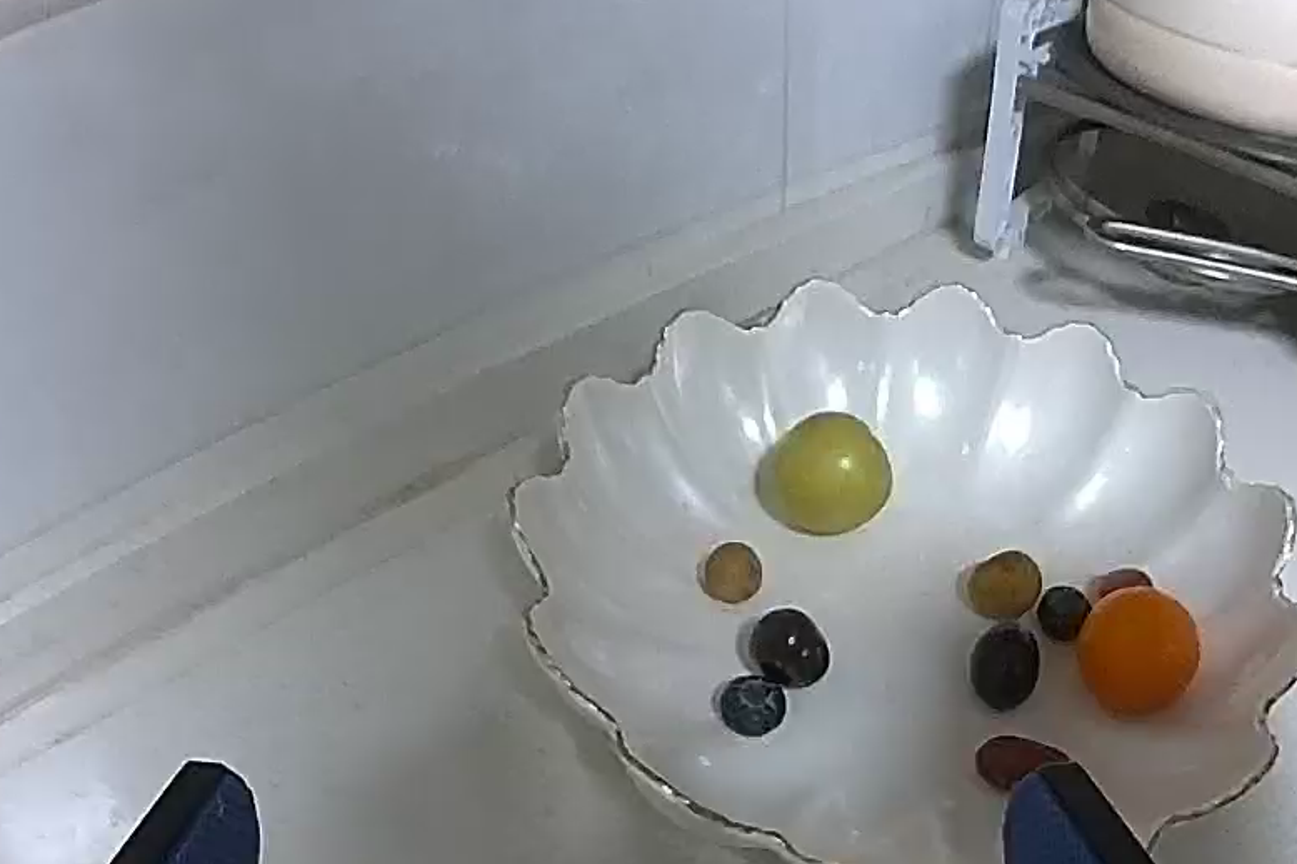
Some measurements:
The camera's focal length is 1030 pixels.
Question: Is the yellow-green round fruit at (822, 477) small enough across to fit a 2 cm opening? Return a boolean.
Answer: false

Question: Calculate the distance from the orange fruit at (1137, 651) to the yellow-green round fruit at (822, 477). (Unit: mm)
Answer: 134 mm

